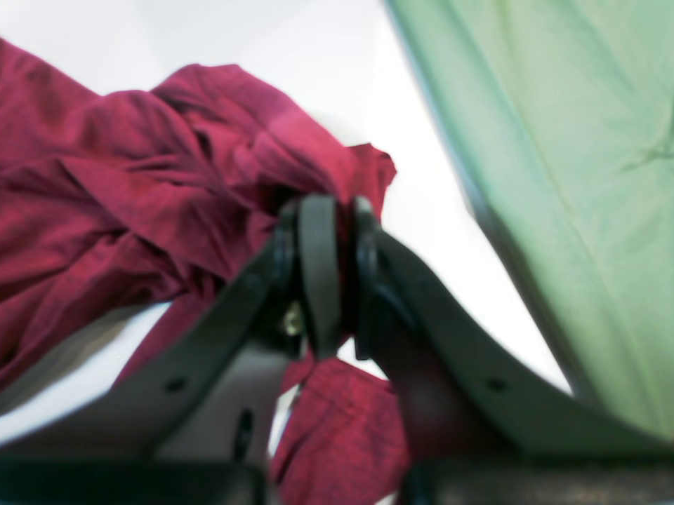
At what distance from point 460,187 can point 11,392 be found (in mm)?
280

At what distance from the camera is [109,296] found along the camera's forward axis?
0.674 ft

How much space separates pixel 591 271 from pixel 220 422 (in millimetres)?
247

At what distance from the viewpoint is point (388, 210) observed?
9.72 inches

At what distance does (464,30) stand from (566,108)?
9.1 cm

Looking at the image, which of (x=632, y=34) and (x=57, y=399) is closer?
(x=57, y=399)

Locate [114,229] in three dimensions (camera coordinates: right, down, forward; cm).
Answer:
(-12.3, -1.3, 21.3)

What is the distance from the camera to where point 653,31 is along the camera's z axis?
0.292 metres

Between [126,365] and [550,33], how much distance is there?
0.360m

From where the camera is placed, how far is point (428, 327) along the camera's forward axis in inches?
2.73

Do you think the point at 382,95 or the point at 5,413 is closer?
the point at 5,413

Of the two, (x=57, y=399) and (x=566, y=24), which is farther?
(x=566, y=24)

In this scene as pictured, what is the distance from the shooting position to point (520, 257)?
236 millimetres

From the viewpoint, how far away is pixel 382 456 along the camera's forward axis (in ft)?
0.680

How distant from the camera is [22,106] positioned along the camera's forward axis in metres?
0.222

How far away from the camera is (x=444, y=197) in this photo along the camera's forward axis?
0.251 m

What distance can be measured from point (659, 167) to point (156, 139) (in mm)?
325

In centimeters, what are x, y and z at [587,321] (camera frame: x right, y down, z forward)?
(14.9, 4.1, 22.7)

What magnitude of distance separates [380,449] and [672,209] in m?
0.248

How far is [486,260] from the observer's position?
24.1cm

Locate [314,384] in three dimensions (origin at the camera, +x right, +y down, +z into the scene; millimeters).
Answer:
(-12, 74, 216)
